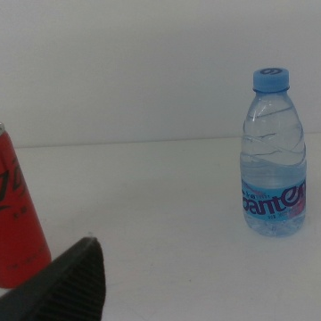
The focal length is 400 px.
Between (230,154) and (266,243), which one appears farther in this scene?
(230,154)

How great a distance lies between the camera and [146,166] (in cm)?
57.6

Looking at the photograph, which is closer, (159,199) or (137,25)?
(159,199)

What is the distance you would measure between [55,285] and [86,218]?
38.9cm

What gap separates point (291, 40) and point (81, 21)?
29.5cm

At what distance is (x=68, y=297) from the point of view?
9.5 cm

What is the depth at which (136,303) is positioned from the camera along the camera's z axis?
341mm

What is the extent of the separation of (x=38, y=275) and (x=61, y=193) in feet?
1.488

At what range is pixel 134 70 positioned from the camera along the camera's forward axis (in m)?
0.604

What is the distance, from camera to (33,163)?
0.636 metres

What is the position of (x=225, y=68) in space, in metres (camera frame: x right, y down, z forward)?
(0.095, -0.134, 0.580)

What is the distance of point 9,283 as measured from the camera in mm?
382

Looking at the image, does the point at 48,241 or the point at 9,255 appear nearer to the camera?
the point at 9,255

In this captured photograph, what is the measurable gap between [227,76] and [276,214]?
0.909ft

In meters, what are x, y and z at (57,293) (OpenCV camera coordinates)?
(-0.022, 0.029, 0.090)

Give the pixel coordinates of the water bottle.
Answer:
(274, 156)

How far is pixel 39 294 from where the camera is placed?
87mm

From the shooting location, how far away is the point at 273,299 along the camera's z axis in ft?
1.054
